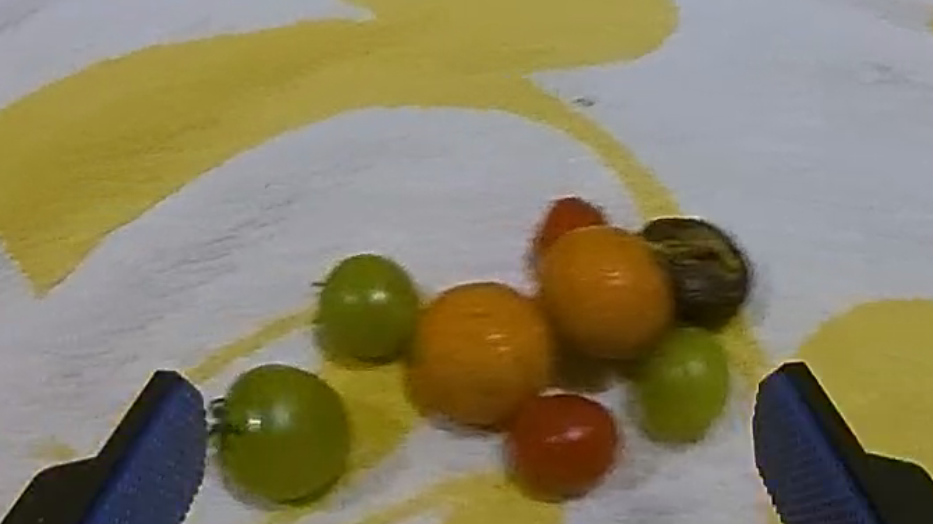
Would it be a mistake to describe the red tomato seen at x=561, y=441 as being to the left of the dark brown fruit seen at x=709, y=272 in this photo? -> no
If the wrist camera were aimed at the dark brown fruit seen at x=709, y=272, which way should it pan to aim at the green tomato seen at x=282, y=422, right or left? -> left
If you index the photo as a matrix with rows counted from the top, does the green tomato seen at x=282, y=422 sit in a later row than the dark brown fruit seen at x=709, y=272? -> yes
In pixel coordinates, is x of the red tomato seen at x=561, y=441 minus x of the green tomato seen at x=282, y=422 positive or negative? -> positive
